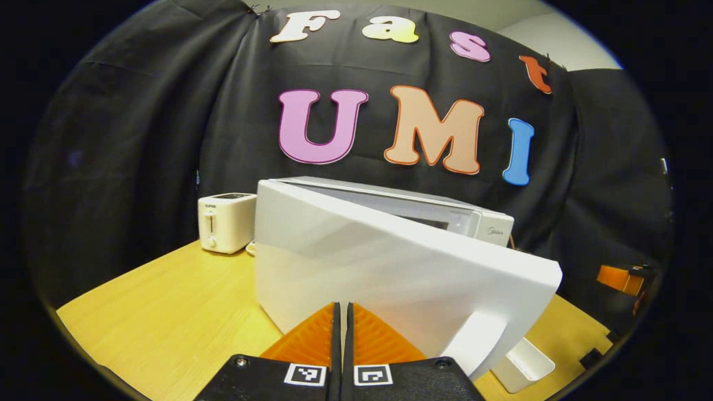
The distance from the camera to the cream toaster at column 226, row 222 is 469 mm.
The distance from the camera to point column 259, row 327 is 247 mm.
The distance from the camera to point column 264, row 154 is 703 mm.
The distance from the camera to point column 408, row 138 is 637 mm.
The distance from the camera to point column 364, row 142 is 656 mm.
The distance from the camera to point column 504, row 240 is 297 mm.
